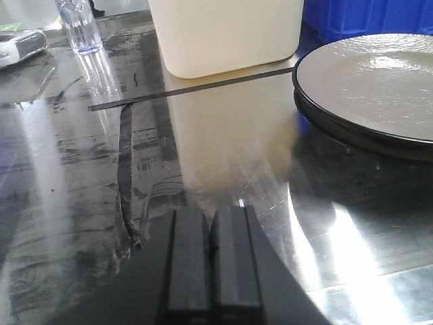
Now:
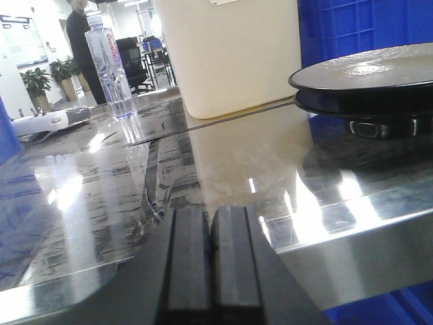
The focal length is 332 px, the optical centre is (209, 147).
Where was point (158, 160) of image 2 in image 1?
[132, 143]
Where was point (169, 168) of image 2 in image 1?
[145, 161]
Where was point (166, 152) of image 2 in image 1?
[141, 131]
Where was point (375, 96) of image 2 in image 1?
[397, 142]
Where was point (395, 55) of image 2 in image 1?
[414, 48]
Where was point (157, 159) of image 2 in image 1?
[131, 142]
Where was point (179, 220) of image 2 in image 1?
on the gripper
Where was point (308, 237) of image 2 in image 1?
out of view
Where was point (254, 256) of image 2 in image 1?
on the gripper
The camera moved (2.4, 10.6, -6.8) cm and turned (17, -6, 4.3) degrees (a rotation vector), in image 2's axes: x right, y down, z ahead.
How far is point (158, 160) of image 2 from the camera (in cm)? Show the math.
Match in image 1: (132, 143)
Lens distortion: small
With the camera's turn undone = (132, 143) rotated by (-17, 6, -4.3) degrees = (169, 248)
Shift in y = 248 − 160 = 88 px
Pixels from centre = 248 − 147 = 101 px
Depth = (focal length × move down − pixels from centre × move ahead) / shift = (332 × 10.6 − 101 × (-6.8)) / 88 = (3519.2 − (-686.8)) / 88 = 4206 / 88 = 47.8 cm
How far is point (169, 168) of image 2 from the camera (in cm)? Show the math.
Match in image 1: (145, 161)
Lens distortion: small
With the camera's turn undone = (145, 161) rotated by (-17, 6, -4.3) degrees = (183, 267)
Shift in y = 267 − 168 = 99 px
Pixels from centre = 267 − 147 = 120 px
Depth = (focal length × move down − pixels from centre × move ahead) / shift = (332 × 10.6 − 120 × (-6.8)) / 99 = (3519.2 − (-816)) / 99 = 4335.2 / 99 = 43.8 cm
